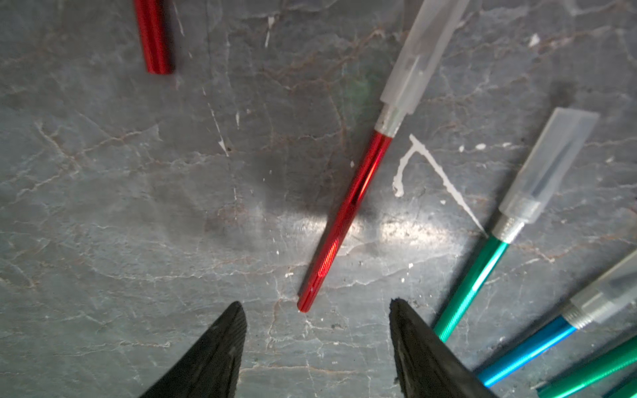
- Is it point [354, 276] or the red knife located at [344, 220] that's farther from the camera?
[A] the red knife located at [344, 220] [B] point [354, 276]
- B
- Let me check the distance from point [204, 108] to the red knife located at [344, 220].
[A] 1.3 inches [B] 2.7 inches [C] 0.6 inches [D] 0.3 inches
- B
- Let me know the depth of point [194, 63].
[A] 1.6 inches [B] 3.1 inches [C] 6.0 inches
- B
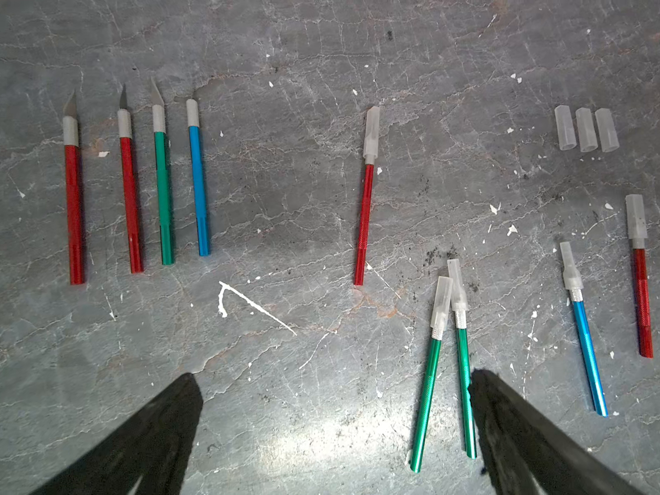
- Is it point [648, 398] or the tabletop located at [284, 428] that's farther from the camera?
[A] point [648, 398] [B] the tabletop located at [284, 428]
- A
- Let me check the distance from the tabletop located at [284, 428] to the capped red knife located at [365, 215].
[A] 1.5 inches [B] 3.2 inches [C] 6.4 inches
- C
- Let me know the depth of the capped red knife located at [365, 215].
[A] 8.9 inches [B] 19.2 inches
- A
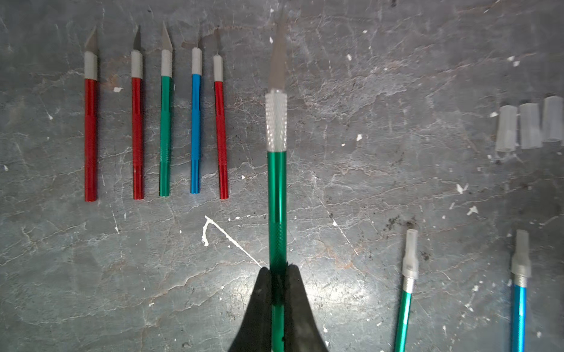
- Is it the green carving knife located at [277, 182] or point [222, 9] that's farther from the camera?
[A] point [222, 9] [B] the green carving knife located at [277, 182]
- A
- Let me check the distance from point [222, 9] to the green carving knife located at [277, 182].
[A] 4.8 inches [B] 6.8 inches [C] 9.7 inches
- B
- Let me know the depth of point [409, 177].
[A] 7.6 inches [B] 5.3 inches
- A
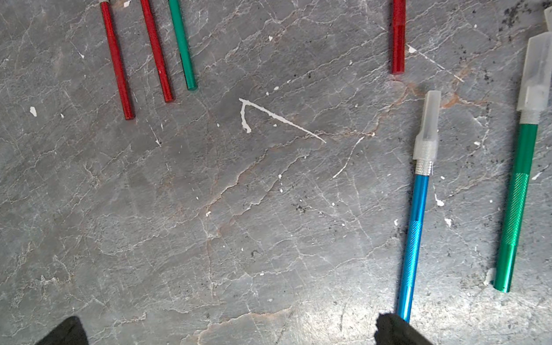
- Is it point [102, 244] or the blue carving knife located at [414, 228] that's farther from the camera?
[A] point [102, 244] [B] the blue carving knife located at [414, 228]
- A
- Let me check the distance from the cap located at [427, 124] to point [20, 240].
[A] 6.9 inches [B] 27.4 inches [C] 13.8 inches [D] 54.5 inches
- C
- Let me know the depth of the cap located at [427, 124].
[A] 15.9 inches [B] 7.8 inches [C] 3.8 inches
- B
